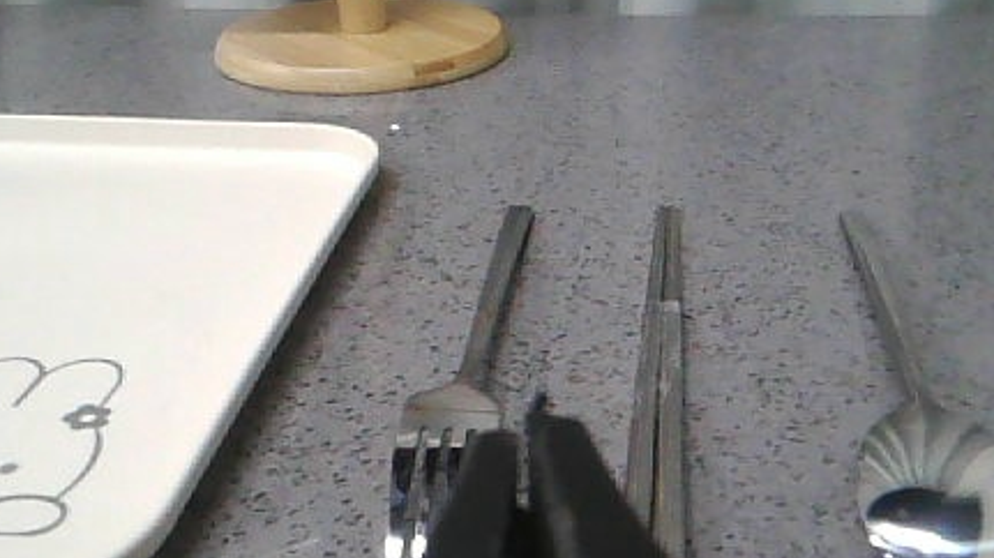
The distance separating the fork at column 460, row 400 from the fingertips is 0.15 m.
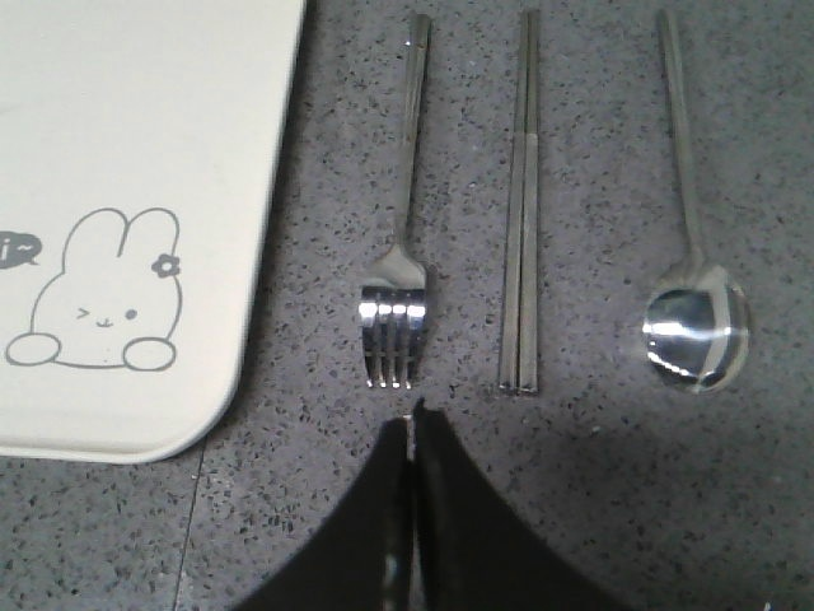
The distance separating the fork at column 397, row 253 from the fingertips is 0.13 m.
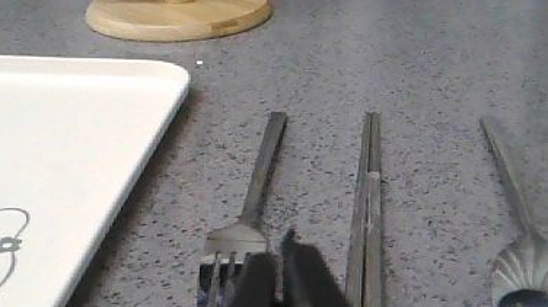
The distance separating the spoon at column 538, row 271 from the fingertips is 0.18 m.
